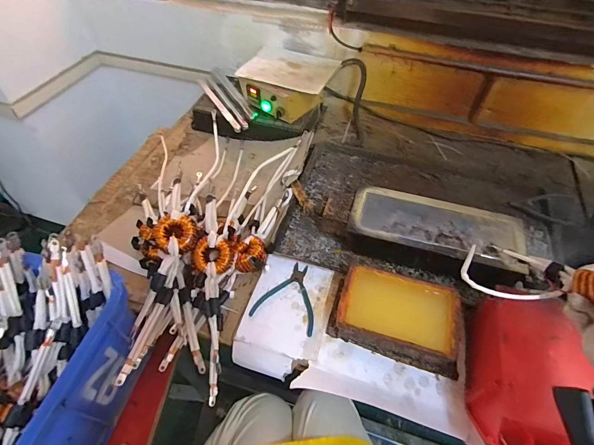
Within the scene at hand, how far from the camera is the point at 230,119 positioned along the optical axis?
3.217 feet

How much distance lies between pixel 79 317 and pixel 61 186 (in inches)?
46.74

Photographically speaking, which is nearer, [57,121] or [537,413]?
[537,413]

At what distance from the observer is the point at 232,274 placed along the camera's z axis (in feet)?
2.301

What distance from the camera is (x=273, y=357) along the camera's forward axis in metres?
0.613

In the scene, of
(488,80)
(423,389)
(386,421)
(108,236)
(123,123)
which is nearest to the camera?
(423,389)

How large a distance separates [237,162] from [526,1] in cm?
82.6

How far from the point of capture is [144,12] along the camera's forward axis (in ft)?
3.815

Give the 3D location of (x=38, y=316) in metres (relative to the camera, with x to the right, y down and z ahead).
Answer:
(-0.421, 0.154, 0.569)

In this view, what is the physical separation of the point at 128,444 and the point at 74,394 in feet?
0.485

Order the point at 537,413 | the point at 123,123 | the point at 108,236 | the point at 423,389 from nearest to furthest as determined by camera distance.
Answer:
the point at 537,413 < the point at 423,389 < the point at 108,236 < the point at 123,123

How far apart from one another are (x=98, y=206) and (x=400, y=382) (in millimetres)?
784

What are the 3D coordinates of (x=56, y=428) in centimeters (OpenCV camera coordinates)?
(-33.5, 28.8, 48.7)

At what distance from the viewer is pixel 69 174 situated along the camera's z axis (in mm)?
1474

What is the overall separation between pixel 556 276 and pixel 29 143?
163.1 cm

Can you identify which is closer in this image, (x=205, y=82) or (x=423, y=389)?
(x=423, y=389)

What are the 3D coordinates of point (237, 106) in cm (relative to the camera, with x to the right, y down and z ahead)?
(-17.6, -34.9, 102.6)

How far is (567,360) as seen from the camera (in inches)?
18.59

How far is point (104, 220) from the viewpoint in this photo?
83.3cm

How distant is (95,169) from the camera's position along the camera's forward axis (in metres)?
1.523

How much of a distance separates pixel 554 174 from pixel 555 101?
20.7 cm

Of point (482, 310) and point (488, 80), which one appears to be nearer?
point (482, 310)

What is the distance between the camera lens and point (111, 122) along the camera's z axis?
1.409 m
